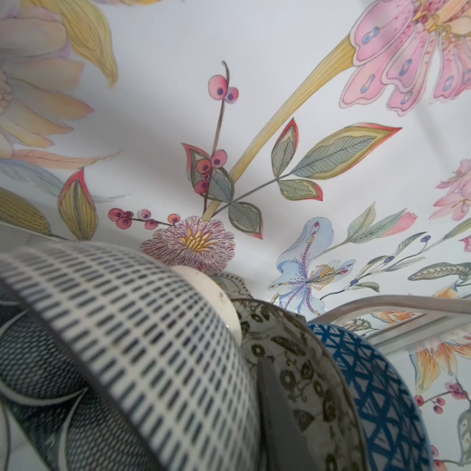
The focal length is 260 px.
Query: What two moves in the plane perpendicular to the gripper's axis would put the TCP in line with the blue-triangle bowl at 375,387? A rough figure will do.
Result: right by 8 cm, then down by 6 cm
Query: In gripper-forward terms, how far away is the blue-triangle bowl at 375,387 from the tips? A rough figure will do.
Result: approximately 4 cm
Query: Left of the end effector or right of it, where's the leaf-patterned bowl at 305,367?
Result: right
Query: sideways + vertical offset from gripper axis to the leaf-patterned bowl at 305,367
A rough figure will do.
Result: right by 4 cm, then down by 4 cm
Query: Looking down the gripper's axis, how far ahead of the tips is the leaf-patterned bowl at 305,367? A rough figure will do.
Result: approximately 3 cm
